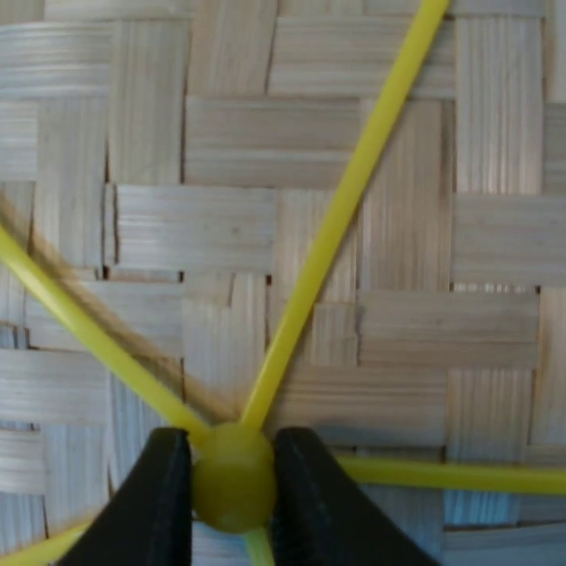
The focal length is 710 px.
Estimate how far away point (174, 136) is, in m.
0.115
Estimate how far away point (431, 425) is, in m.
0.113
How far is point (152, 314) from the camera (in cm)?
11.7
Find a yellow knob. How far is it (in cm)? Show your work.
Location: (233, 470)
Edge pixels: (234, 423), (234, 533)
Apparent size = 533 − 423 = 110 px
Real size ≈ 1.6 cm
Depth = focal length × real size ÷ apparent size = 710 × 1.6 ÷ 110 = 10.3 cm
